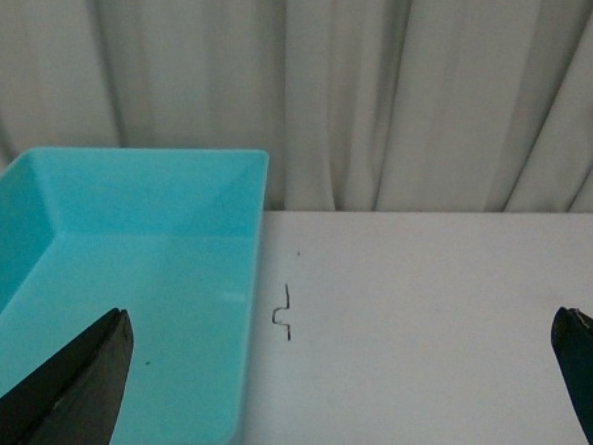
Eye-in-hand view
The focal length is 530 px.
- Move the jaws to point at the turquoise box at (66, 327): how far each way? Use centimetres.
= 19.8 left, 24.7 down
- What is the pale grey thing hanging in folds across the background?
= A curtain
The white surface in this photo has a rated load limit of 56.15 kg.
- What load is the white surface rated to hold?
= The white surface is rated to hold 56.15 kg.
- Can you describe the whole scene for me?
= A teal open-topped container sits on the left side of a white surface, with a small, thin, dark squiggly piece lying just to its right. Pale grey curtains hang behind the surface. Two black gripper fingers show at the lower left and lower right edges of the view.
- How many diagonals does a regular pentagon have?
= Five
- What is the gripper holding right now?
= Nothing
